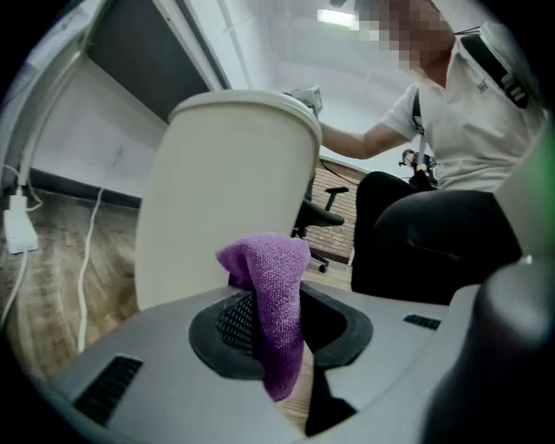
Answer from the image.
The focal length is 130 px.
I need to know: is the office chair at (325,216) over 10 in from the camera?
yes

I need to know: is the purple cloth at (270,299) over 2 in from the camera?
yes

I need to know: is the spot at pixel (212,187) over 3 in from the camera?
yes

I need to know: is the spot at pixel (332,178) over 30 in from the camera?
yes

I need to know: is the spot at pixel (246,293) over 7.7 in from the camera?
no

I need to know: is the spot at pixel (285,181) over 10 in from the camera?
no

